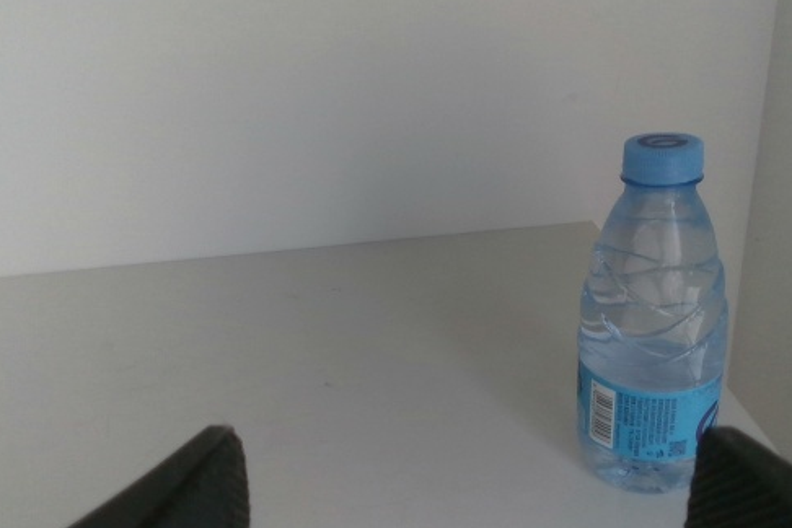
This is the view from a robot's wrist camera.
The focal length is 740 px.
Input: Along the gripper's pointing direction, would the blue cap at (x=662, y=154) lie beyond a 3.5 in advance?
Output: yes
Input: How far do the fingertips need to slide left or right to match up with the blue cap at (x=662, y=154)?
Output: right: 3.4 in
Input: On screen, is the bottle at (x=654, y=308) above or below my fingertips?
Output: above
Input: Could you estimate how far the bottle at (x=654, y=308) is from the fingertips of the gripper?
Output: 8.5 in
